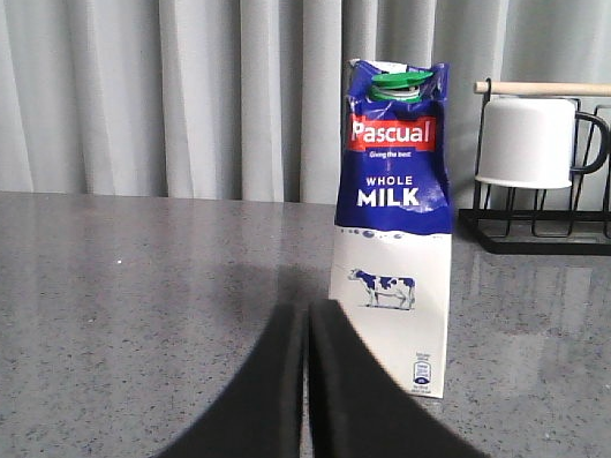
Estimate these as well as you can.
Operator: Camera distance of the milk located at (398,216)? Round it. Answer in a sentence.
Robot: Measured from the camera, the milk located at (398,216) is 13 in away.
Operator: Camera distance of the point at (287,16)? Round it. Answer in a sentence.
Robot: Measured from the camera, the point at (287,16) is 29 in away.
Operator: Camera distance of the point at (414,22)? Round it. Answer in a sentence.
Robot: Measured from the camera, the point at (414,22) is 28 in away.
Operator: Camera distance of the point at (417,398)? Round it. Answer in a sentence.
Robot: Measured from the camera, the point at (417,398) is 14 in away.
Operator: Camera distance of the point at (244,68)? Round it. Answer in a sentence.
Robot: Measured from the camera, the point at (244,68) is 30 in away.
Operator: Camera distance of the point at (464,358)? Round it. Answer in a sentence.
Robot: Measured from the camera, the point at (464,358) is 16 in away.
